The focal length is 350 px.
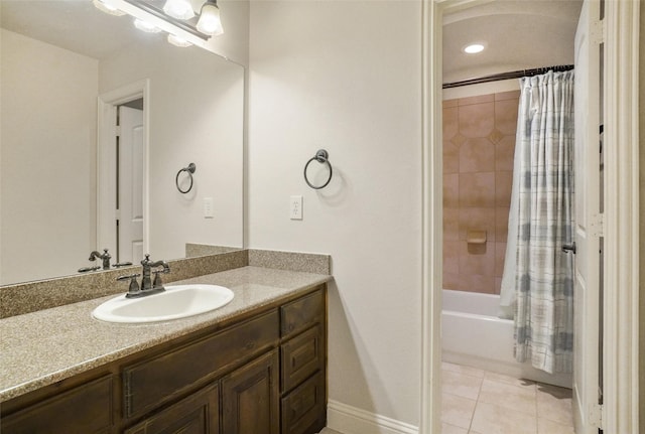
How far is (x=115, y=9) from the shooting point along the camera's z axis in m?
1.46

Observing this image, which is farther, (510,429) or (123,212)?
(510,429)

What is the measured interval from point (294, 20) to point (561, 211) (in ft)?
6.88

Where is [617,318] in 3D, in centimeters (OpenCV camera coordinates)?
(109, 38, 129)

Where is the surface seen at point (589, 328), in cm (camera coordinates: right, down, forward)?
(110, 46, 143)

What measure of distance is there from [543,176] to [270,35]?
6.61ft

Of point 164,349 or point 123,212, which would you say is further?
point 123,212

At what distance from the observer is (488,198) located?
322 cm

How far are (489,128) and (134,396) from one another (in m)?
3.30

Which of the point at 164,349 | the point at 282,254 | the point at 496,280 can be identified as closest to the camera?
the point at 164,349

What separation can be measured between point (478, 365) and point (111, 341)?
2.43 m

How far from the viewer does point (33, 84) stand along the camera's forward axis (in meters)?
1.22

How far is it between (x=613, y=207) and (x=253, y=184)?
170cm

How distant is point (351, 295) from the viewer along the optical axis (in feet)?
5.86

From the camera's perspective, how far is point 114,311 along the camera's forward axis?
4.00ft

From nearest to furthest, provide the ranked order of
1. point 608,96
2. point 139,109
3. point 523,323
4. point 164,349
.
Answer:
point 164,349 < point 608,96 < point 139,109 < point 523,323

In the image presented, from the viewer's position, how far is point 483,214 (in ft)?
10.7

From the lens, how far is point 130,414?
0.94 m

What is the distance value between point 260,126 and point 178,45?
0.57 m

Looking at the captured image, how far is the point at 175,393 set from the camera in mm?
1056

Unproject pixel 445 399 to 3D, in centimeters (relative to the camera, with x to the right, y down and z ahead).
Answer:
(75, 111, 212)

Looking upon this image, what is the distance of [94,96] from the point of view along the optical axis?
1386mm

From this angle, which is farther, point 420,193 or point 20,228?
point 420,193
